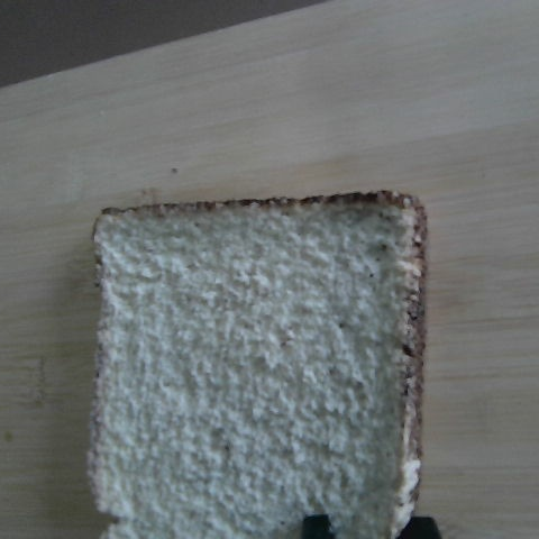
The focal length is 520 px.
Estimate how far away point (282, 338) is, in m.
0.15
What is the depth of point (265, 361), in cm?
15.6
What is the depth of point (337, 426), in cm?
15.0
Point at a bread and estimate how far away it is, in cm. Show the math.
Position in the image: (259, 358)
Endpoints: (97, 365), (421, 365)
Span in the image = 421 - 97 = 324 px
Actual span ≈ 10.6 cm
Distance = focal length × actual span / span in the image = 520 × 10.6 / 324 = 17.0 cm
